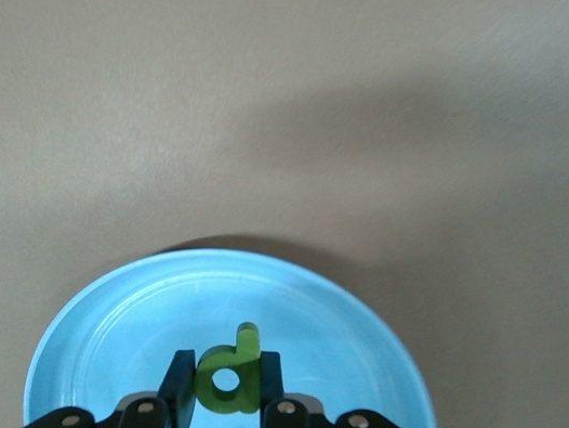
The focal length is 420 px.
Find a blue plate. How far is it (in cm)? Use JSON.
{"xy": [108, 349], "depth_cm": 21.9}
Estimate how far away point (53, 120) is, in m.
0.200
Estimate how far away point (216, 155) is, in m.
0.195
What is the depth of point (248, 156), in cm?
19.4
